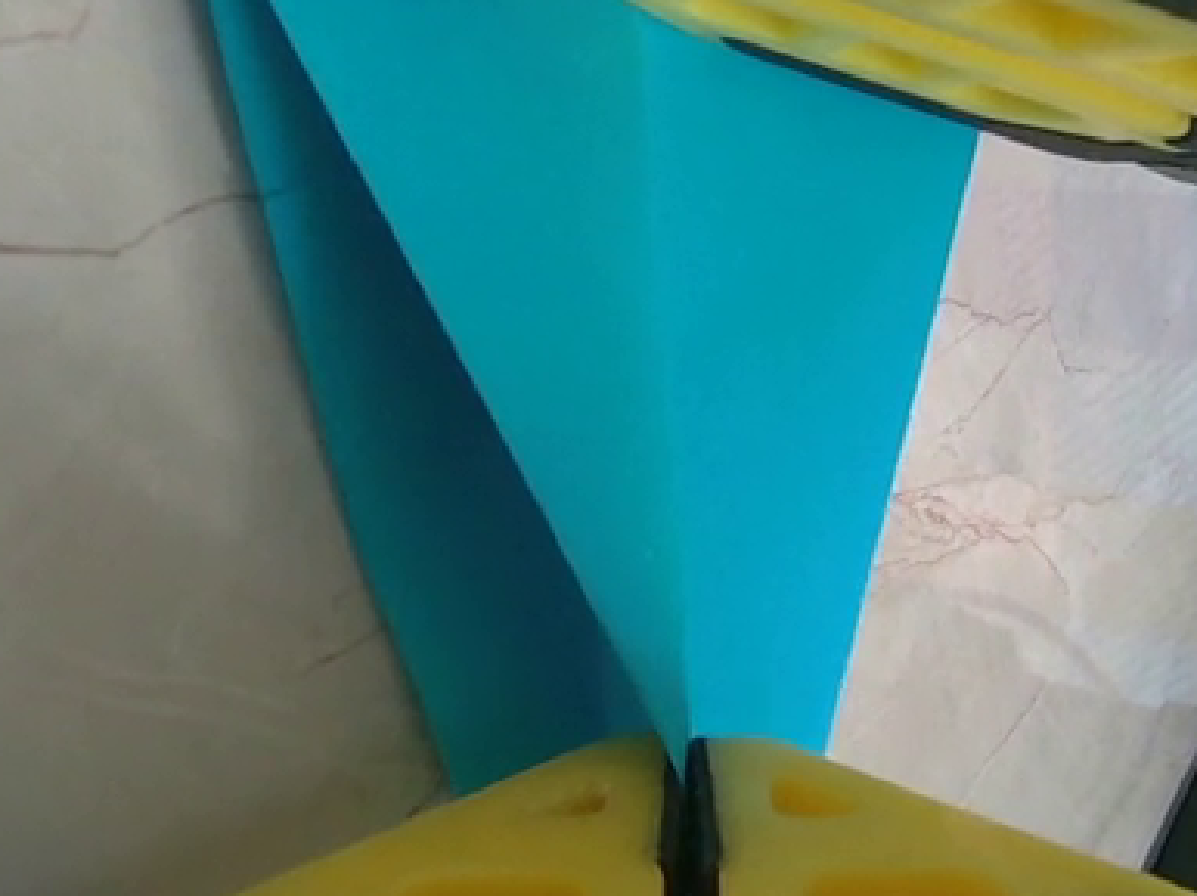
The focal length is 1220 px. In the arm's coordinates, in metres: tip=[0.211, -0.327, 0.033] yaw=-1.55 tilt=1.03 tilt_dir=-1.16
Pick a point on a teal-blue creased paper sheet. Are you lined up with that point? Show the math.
Teal-blue creased paper sheet: pixel (612, 271)
Spot straight below the gripper: (561, 758)
Gap right in the picture: about 0.000 m
Gap up in the picture: about 0.040 m
Picture right, in the arm's axes = (cos(yaw), sin(yaw)) = (cos(-1.55), sin(-1.55)) = (0.021, -1.000)
Picture up, in the arm's axes = (-sin(yaw), cos(yaw)) = (1.000, 0.021)
Move = gap right * picture right + gap up * picture up = 0.000 * (0.021, -1.000) + 0.040 * (1.000, 0.021) = (0.040, 0.001) m
Goal = tip + move = (0.211, -0.327) + (0.040, 0.001) = (0.251, -0.326) m
Length of the move = sqrt(0.040^2 + 0.001^2) = 0.040 m
Lined up (within 0.02 m)? 0.040 >= 0.02, so no
